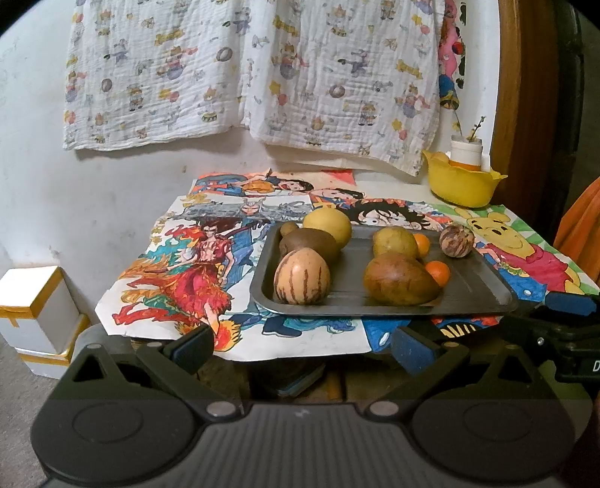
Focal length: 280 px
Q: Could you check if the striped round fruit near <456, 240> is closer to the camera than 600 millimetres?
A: yes
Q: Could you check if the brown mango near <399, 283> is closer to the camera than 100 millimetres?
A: no
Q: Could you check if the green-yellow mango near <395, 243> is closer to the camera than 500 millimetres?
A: yes
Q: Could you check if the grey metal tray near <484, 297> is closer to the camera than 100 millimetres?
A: no
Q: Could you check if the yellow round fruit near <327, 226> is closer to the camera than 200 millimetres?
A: no
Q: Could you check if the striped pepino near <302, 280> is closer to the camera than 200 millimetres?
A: no
